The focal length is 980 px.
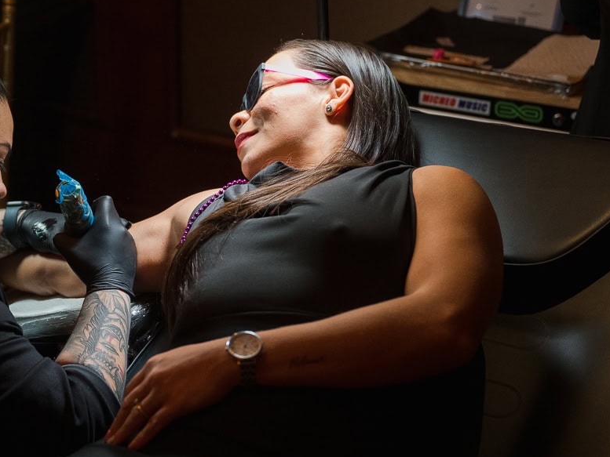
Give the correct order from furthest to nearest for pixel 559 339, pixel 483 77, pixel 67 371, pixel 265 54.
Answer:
1. pixel 265 54
2. pixel 483 77
3. pixel 559 339
4. pixel 67 371

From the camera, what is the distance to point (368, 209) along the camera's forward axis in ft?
4.70

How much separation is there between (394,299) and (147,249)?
653mm

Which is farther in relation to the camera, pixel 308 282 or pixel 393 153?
pixel 393 153

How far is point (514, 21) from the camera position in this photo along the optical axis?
2.61 m

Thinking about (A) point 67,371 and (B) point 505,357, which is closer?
(A) point 67,371

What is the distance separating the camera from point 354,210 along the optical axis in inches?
56.3

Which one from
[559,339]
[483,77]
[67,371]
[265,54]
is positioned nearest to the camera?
[67,371]

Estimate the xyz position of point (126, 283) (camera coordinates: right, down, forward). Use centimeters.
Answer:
(-30, 9, 162)

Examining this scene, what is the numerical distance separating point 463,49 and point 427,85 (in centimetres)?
22

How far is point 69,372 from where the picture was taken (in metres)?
1.32

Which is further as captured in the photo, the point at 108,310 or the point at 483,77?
the point at 483,77

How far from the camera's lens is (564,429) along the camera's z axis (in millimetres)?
1428

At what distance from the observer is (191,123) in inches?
126

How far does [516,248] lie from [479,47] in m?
1.05

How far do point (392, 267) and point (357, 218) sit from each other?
0.29ft

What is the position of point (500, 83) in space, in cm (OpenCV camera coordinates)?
(44, -33, 227)

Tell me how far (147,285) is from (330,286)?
0.53 meters

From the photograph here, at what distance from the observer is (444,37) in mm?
2557

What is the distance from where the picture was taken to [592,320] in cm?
159

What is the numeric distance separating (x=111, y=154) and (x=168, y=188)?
9.1 inches

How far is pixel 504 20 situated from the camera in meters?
2.62

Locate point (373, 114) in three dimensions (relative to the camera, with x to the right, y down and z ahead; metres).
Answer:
(0.12, -0.20, 1.72)
